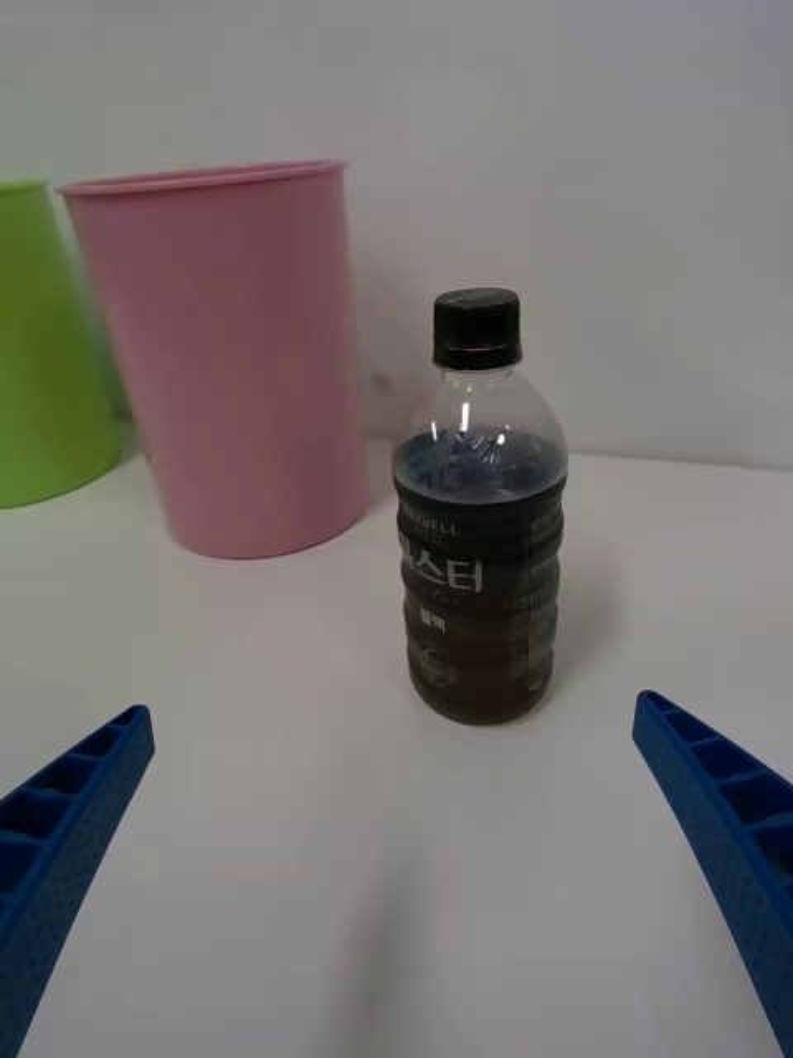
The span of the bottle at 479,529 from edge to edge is six centimetres.
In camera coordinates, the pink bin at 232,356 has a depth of thirty-five centimetres.
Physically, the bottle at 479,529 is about eighteen centimetres in length.
